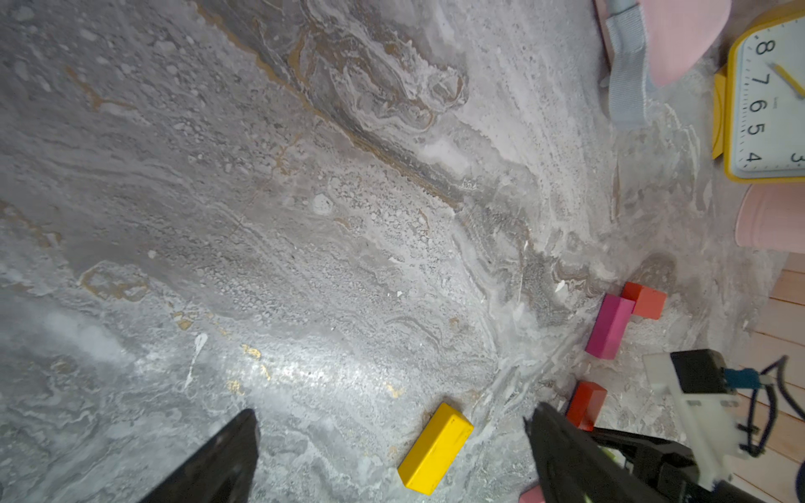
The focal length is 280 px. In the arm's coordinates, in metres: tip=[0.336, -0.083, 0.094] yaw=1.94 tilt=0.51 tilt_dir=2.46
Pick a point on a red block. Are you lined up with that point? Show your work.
Red block: pixel (591, 395)
Where the gripper would land: (336, 321)
Error right in the picture ≈ 0.250 m
Error up in the picture ≈ -0.119 m
Picture right, in the arm's axes = (cos(yaw), sin(yaw)) = (cos(1.94), sin(1.94)) = (-0.361, 0.933)
Picture up, in the arm's axes = (-sin(yaw), cos(yaw)) = (-0.933, -0.361)
Move = error right · picture right + error up · picture up = 0.250 · (-0.361, 0.933) + (-0.119) · (-0.933, -0.361) = (0.021, 0.276) m
New position = tip + move = (0.336, -0.083) + (0.021, 0.276) = (0.357, 0.193) m
Length of the move = √(0.021² + 0.276²) = 0.277 m
Lined up (within 0.02 m)? 0.277 ≥ 0.02, so no
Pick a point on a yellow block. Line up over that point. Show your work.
Yellow block: pixel (445, 434)
Where the gripper would land: (336, 321)
Error right in the picture ≈ 0.073 m
Error up in the picture ≈ -0.092 m
Picture right, in the arm's axes = (cos(yaw), sin(yaw)) = (cos(1.94), sin(1.94)) = (-0.361, 0.933)
Picture up, in the arm's axes = (-sin(yaw), cos(yaw)) = (-0.933, -0.361)
Move = error right · picture right + error up · picture up = 0.073 · (-0.361, 0.933) + (-0.092) · (-0.933, -0.361) = (0.059, 0.101) m
New position = tip + move = (0.336, -0.083) + (0.059, 0.101) = (0.395, 0.018) m
Length of the move = √(0.059² + 0.101²) = 0.117 m
Lined up before the move (within 0.02 m)? 0.117 ≥ 0.02, so no
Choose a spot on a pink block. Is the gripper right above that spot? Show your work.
Pink block: pixel (616, 309)
Where the gripper would land: (336, 321)
Error right in the picture ≈ 0.267 m
Error up in the picture ≈ -0.036 m (measured in the arm's xy plane; from this camera angle, the point appears above the landing spot)
Picture right, in the arm's axes = (cos(yaw), sin(yaw)) = (cos(1.94), sin(1.94)) = (-0.361, 0.933)
Picture up, in the arm's axes = (-sin(yaw), cos(yaw)) = (-0.933, -0.361)
Move = error right · picture right + error up · picture up = 0.267 · (-0.361, 0.933) + (-0.036) · (-0.933, -0.361) = (-0.063, 0.262) m
New position = tip + move = (0.336, -0.083) + (-0.063, 0.262) = (0.273, 0.179) m
Length of the move = √((-0.063)² + 0.262²) = 0.269 m
Lined up (within 0.02 m)? 0.269 ≥ 0.02, so no
